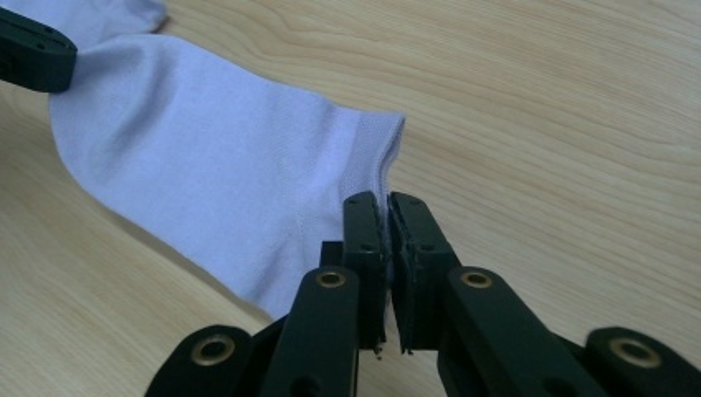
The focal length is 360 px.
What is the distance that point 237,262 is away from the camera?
12.2 centimetres

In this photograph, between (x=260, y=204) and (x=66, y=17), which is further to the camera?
(x=66, y=17)

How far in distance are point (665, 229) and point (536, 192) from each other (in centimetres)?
5.3

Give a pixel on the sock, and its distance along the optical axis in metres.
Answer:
(207,157), 0.147 metres

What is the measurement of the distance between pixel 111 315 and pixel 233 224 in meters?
0.089

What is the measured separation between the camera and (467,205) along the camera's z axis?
0.167 meters

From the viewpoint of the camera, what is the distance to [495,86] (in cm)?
19.5

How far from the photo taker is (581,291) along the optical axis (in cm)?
14.6

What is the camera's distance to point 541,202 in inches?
6.47

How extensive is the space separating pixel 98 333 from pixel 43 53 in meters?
0.124

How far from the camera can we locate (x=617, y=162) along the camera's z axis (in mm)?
168

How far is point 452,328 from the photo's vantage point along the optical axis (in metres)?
0.070

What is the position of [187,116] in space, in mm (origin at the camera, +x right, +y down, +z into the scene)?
(-72, -36, 160)

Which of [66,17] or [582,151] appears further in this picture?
[66,17]

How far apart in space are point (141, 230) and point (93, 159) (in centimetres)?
4.1

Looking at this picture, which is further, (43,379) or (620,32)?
(620,32)

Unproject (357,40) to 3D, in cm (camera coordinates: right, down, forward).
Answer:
(0.5, -9.7, 22.2)

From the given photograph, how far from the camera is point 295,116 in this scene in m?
0.137
